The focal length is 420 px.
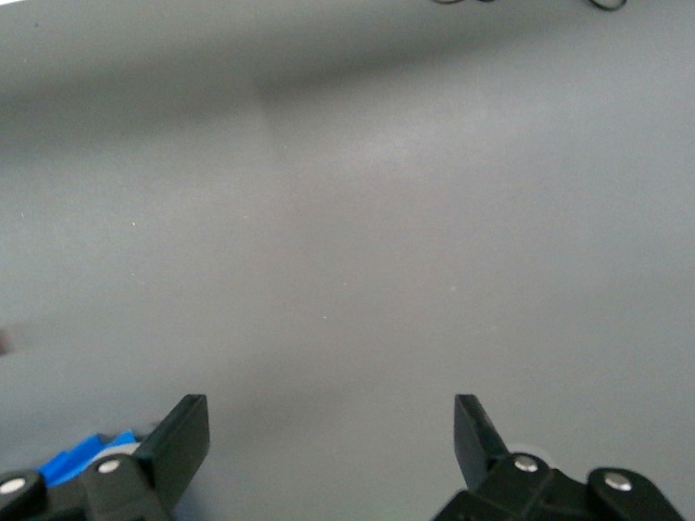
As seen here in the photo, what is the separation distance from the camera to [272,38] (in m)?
0.556

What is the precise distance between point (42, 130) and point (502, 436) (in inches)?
31.01

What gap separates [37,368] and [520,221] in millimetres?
725

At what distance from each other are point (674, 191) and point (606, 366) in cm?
27.6

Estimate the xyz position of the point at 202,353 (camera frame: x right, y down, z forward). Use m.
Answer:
(-0.213, 0.132, 0.604)

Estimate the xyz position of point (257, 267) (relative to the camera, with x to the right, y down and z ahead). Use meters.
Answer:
(-0.130, 0.008, 0.592)

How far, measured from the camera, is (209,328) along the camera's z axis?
600 mm

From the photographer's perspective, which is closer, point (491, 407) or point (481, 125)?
point (481, 125)

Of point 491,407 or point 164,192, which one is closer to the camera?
point 164,192

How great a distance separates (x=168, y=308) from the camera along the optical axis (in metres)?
0.594

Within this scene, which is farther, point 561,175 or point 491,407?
point 491,407

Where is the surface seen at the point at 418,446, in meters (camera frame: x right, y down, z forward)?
(0.104, 0.281, 0.637)

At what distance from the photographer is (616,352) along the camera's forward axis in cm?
63.3

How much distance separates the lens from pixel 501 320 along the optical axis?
0.619 m

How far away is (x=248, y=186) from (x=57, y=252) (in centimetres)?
28.2

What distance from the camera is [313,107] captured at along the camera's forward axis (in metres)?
0.569

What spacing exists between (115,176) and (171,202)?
0.081m

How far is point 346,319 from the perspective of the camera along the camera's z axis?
60.8 cm

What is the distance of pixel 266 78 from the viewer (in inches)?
22.11

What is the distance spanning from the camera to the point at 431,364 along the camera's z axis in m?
0.622

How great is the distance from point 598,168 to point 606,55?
154 millimetres
